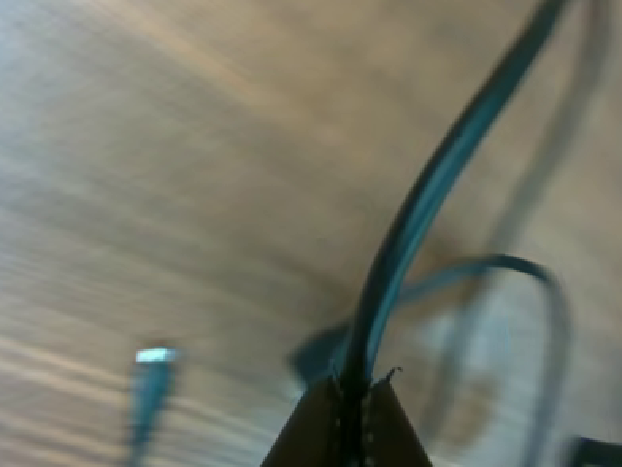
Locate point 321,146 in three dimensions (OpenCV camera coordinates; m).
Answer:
(0.006, -0.045, 0.266)

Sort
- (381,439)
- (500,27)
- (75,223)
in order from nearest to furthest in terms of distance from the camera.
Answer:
1. (381,439)
2. (75,223)
3. (500,27)

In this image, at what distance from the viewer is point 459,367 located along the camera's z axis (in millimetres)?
321

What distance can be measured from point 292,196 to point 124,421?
0.131 m

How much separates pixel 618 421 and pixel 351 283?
0.923 ft

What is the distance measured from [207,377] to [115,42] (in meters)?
0.158

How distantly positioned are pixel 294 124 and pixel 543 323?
22.5 centimetres

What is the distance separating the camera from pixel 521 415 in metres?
0.349

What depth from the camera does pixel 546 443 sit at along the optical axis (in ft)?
1.191

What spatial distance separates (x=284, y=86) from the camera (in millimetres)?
255

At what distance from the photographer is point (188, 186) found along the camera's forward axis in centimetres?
24.2

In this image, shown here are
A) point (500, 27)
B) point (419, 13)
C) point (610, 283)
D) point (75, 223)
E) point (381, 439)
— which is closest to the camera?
point (381, 439)

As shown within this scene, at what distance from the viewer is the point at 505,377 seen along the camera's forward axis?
13.34 inches

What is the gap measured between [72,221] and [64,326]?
45mm

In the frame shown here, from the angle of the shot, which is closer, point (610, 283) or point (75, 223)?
point (75, 223)

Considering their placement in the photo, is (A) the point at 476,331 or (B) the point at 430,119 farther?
(A) the point at 476,331

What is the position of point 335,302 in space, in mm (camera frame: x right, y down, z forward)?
(14, 37, 280)

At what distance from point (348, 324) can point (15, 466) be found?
0.163 m

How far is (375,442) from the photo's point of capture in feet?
0.223

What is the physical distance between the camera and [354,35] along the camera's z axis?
266mm

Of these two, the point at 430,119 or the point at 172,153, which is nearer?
the point at 172,153

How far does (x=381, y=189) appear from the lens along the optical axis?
0.283m

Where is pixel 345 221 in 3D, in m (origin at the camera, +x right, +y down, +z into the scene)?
(0.019, -0.006, 0.276)
